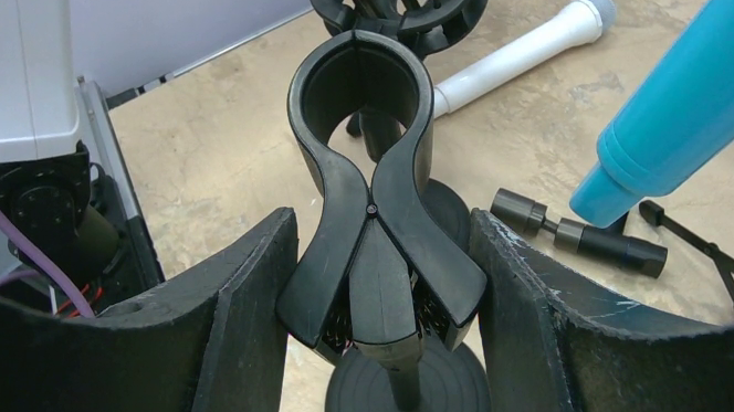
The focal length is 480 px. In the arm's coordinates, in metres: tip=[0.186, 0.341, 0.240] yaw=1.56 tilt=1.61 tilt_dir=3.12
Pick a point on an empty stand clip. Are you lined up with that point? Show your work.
Empty stand clip: pixel (370, 256)
Where the gripper would land, going straight down: (382, 247)
Offset right in the picture ≈ 0.002 m
Offset up in the picture ≈ -0.021 m
Picture right, in the arm's axes = (cos(yaw), sin(yaw)) = (cos(1.56), sin(1.56)) = (0.011, 1.000)
Picture up, in the arm's axes = (-sin(yaw), cos(yaw)) = (-1.000, 0.011)
Move = offset right × picture right + offset up × picture up = 0.002 × (0.011, 1.000) + (-0.021) × (-1.000, 0.011) = (0.021, 0.002) m
New position = tip + move = (0.186, 0.341) + (0.021, 0.002) = (0.207, 0.343) m
Length of the move = √(0.021² + 0.002²) = 0.021 m
Lined up (within 0.02 m)? 0.021 ≥ 0.02, so no
